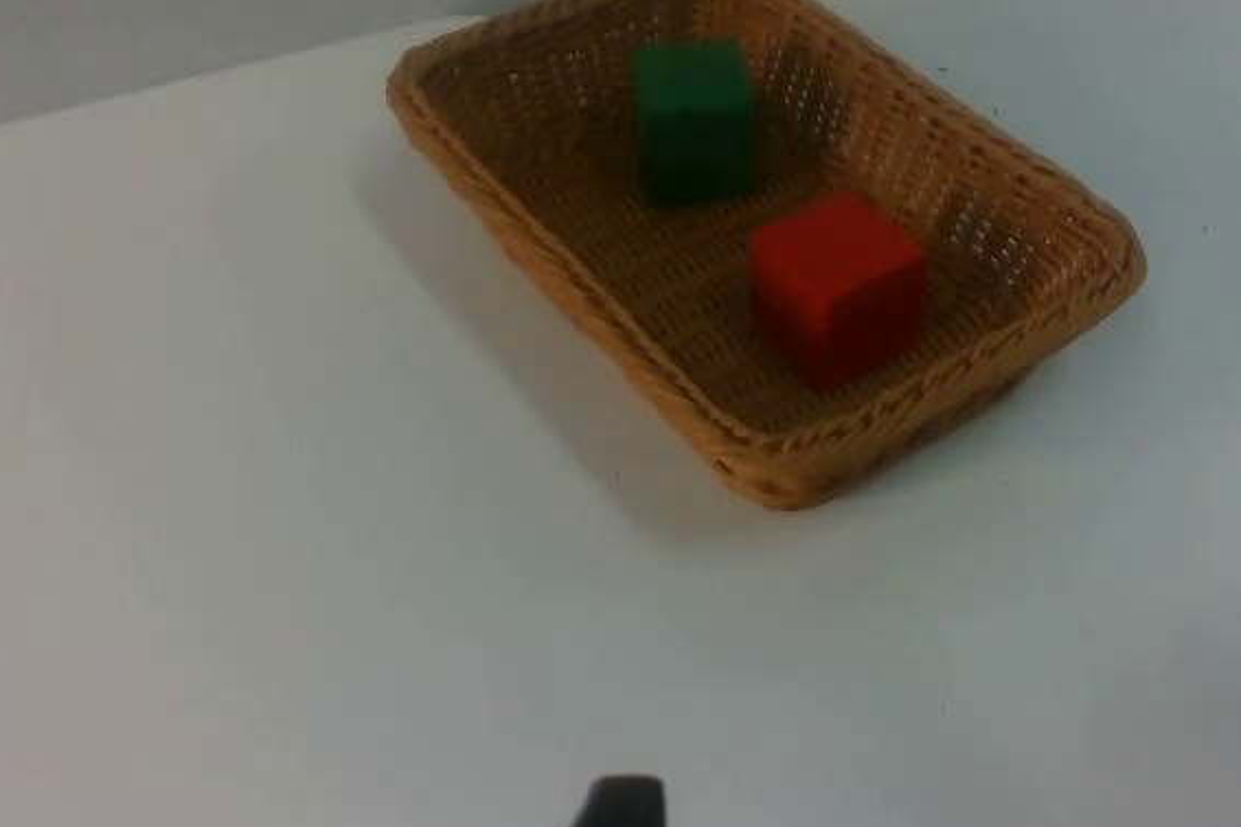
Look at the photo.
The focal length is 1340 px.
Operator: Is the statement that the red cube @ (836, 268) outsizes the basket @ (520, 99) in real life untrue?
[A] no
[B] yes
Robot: [B] yes
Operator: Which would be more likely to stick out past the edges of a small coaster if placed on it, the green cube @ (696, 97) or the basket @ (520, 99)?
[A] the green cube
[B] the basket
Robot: [B] the basket
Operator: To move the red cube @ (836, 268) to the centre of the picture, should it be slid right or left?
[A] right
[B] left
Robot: [B] left
